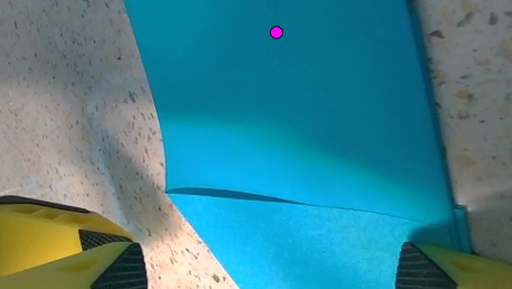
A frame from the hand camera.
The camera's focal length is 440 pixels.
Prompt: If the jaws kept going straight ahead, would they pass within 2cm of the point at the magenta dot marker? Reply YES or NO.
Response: NO.

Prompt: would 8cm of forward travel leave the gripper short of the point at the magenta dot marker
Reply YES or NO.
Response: NO.

